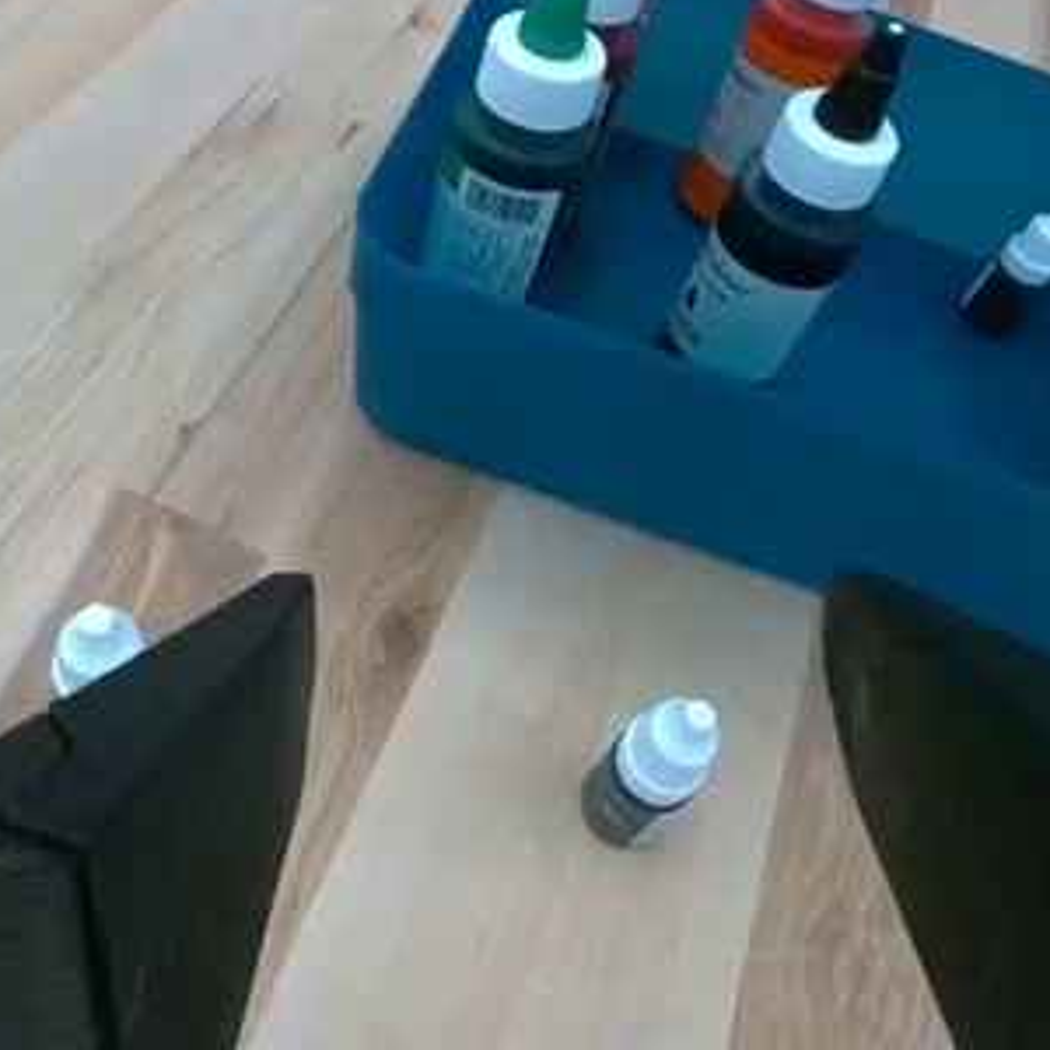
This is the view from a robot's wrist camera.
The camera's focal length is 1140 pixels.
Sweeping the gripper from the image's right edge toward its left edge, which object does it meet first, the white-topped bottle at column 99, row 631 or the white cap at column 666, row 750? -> The white cap.
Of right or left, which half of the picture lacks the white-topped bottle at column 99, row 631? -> Right.
